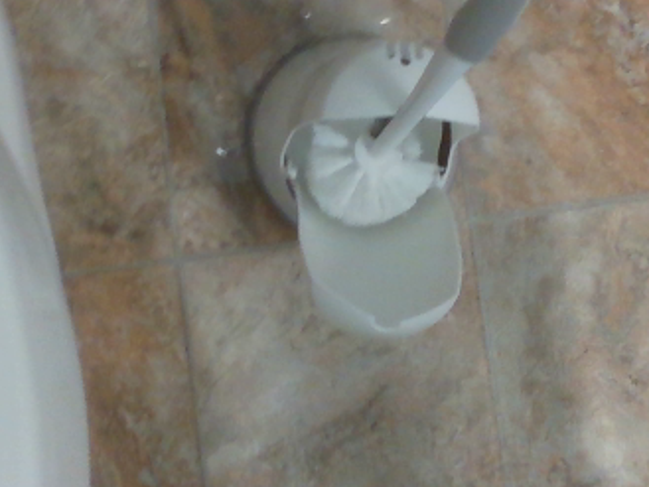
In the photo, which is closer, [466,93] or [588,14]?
[466,93]

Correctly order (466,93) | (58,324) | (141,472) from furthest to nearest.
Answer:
1. (141,472)
2. (466,93)
3. (58,324)

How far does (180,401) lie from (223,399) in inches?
1.12

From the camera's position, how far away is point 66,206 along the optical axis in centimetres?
77.6

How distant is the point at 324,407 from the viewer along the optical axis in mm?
799

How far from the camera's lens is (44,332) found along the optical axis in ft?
1.40

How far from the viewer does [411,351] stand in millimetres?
805

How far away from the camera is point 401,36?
0.80 meters

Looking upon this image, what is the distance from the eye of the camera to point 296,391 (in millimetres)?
797

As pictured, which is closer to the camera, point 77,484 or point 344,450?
point 77,484

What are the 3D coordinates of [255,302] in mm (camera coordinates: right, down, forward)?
(-46, 39, 792)

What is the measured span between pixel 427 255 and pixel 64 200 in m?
0.25

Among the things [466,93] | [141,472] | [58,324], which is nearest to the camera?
[58,324]

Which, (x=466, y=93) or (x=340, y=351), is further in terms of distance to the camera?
(x=340, y=351)

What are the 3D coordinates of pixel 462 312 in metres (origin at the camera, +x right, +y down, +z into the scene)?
(0.091, 0.045, 0.808)

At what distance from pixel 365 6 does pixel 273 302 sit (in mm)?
207

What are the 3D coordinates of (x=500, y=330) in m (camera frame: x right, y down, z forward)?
(0.116, 0.057, 0.811)

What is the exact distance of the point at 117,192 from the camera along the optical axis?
77.9cm

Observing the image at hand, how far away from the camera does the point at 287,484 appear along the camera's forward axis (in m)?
0.80

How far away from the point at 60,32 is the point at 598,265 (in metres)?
0.39

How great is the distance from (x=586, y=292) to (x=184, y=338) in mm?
269

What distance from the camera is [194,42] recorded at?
78.1cm

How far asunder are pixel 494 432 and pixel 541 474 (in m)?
0.04
